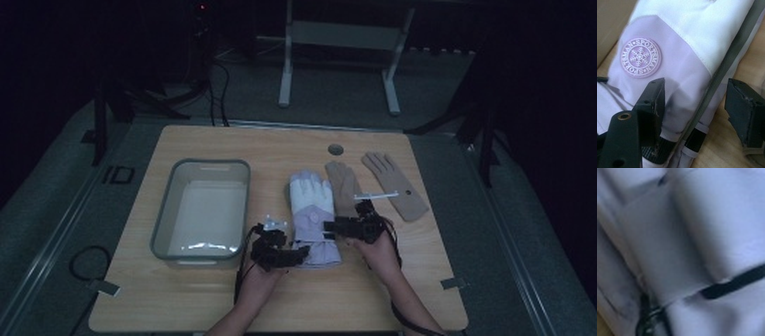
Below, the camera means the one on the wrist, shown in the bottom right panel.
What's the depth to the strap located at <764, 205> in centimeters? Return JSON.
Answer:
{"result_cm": 9.3}
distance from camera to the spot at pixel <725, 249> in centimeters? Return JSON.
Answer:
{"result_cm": 8.2}
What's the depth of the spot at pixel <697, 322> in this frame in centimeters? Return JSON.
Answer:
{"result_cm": 9.0}
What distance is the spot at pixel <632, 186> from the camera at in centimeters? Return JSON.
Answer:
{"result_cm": 9.6}
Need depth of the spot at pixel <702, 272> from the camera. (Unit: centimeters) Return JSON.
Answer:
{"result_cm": 8.6}
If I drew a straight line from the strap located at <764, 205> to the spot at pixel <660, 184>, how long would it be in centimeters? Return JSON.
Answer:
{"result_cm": 2.5}
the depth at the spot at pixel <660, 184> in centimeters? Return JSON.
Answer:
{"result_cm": 9.5}
